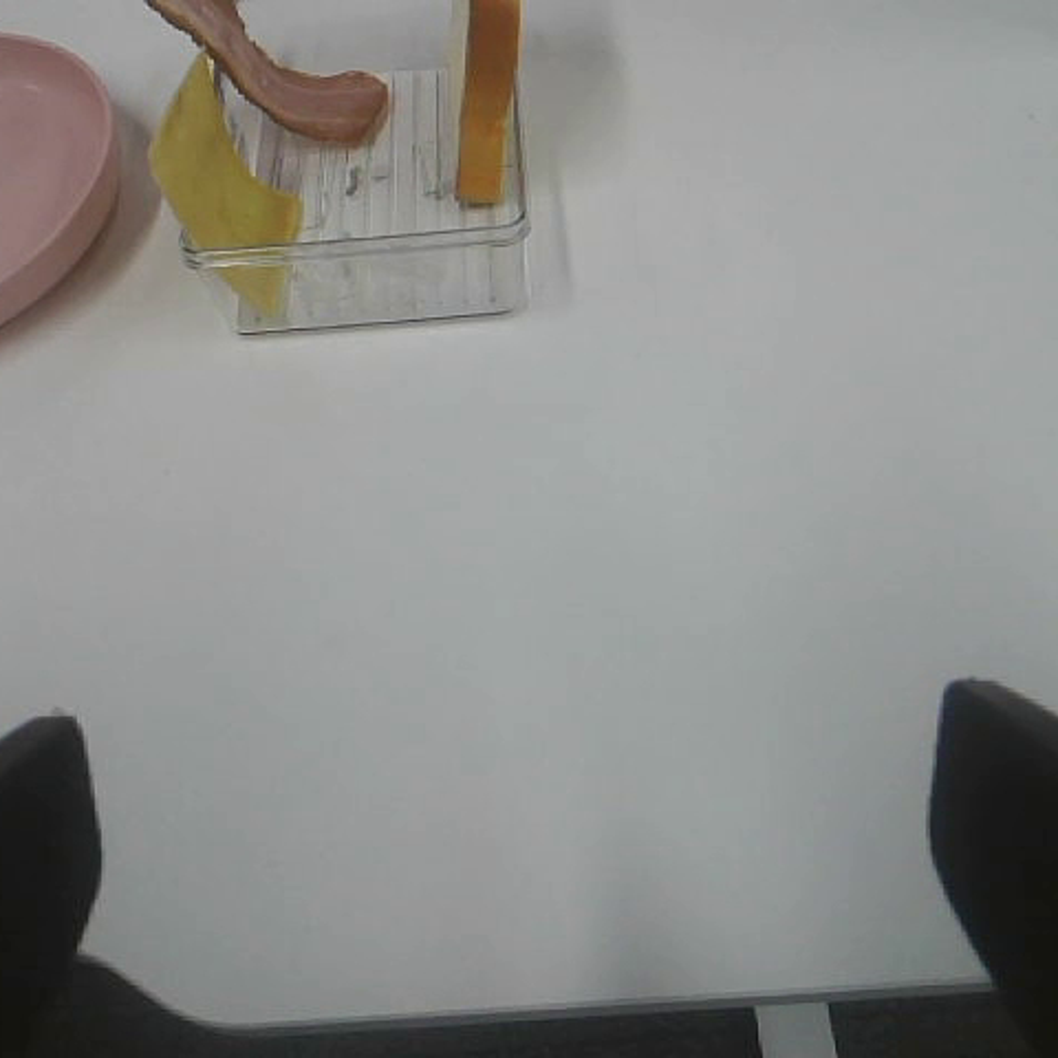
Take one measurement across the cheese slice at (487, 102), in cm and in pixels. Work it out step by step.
Physical size ~ 2.5 cm
Opposite edges: (452, 102), (512, 102)
Size in the image = 512 - 452 = 60 px
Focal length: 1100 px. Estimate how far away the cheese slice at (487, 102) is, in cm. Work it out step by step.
Depth = focal length * physical size / size in the image = 1100 * 2.5 / 60 = 45.8 cm
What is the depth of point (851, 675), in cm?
34.4
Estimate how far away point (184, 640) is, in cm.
36.9
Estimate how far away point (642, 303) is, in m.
0.442
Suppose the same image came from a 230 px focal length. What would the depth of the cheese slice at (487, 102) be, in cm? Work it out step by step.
Depth = focal length * physical size / size in the image = 230 * 2.5 / 60 = 9.6 cm
